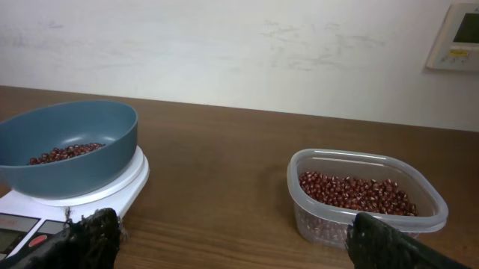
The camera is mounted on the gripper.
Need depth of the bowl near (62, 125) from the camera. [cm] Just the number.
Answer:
35.7
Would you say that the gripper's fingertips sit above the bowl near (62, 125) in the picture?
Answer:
nope
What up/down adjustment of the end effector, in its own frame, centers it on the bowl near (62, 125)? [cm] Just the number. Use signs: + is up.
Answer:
-6.6
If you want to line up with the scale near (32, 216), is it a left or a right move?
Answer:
left
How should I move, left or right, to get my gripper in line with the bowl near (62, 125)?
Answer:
left
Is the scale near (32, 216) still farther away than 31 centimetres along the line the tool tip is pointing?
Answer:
nope
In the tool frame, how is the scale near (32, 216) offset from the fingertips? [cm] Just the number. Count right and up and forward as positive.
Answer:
-23.6, -12.9, 13.8
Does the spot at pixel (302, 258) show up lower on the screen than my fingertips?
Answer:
yep
